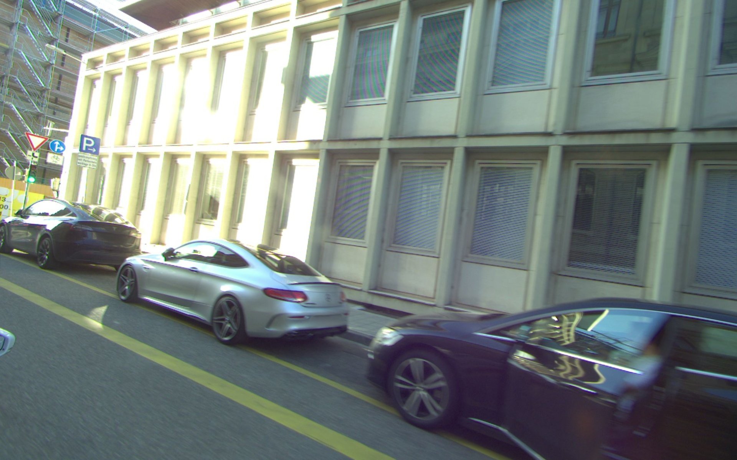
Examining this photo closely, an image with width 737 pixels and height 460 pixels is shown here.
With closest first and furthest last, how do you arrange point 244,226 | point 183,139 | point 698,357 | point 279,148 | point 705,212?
point 698,357, point 705,212, point 279,148, point 244,226, point 183,139

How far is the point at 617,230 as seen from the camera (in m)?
11.8

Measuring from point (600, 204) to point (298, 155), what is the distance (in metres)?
8.97

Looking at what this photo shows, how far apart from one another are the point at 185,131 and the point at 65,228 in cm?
698

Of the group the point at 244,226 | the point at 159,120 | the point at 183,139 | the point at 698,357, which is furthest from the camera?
the point at 159,120

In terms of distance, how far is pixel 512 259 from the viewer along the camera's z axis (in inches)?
317

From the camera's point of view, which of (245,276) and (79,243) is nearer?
(245,276)

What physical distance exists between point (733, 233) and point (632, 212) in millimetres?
5657

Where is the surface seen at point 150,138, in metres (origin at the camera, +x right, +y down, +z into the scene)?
(-9.04, -4.02, 15.57)

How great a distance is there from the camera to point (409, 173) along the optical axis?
31.2ft

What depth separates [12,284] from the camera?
6.86 m

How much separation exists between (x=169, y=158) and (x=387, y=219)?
987cm

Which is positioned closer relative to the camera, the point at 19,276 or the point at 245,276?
the point at 245,276

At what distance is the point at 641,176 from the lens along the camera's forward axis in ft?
25.0

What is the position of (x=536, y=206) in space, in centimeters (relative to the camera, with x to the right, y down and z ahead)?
(344, -68, 787)

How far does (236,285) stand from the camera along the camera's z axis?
5.21 metres

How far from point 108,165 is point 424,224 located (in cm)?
1822

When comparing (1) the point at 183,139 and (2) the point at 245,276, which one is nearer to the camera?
(2) the point at 245,276

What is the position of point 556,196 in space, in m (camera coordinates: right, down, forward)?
(3.64, -0.82, 7.39)

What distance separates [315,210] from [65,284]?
564 cm

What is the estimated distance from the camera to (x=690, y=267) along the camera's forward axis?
6.53 metres

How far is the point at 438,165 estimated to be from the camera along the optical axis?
356 inches

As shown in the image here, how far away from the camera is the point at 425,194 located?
921cm
